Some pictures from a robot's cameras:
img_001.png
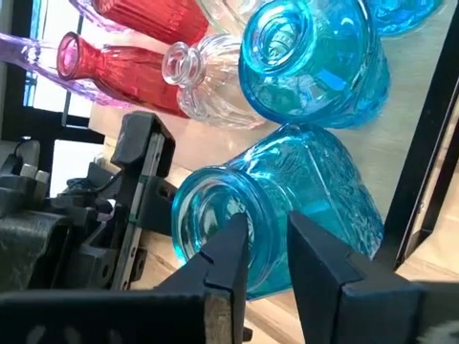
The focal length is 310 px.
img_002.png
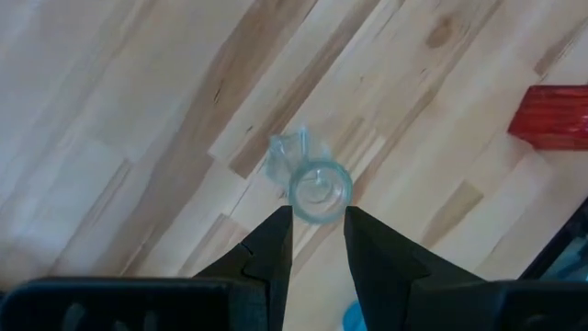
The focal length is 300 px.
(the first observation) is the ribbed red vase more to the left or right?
left
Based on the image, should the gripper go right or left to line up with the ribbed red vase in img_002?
right
